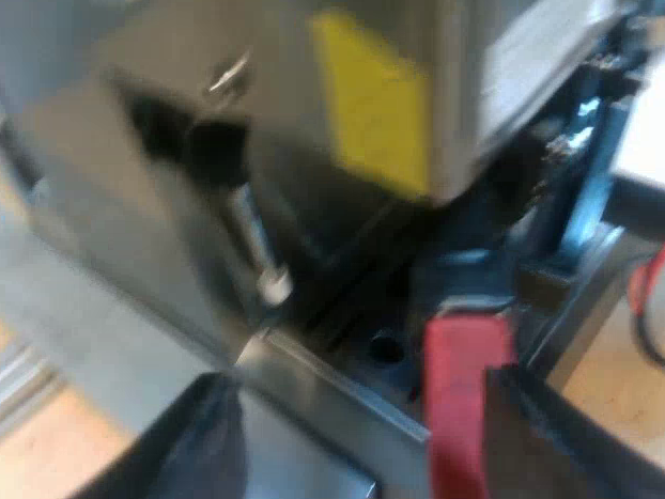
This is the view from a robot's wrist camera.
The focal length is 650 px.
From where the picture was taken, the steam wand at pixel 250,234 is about eleven inches away.
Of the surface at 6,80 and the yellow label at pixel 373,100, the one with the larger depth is the surface at 6,80.
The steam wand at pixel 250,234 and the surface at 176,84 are four inches apart.
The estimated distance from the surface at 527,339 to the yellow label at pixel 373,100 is eight inches.
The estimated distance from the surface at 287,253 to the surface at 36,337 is five inches.
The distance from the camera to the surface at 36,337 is thirteen inches.
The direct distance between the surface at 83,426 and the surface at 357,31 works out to twelve inches.
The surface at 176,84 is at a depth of seven inches.
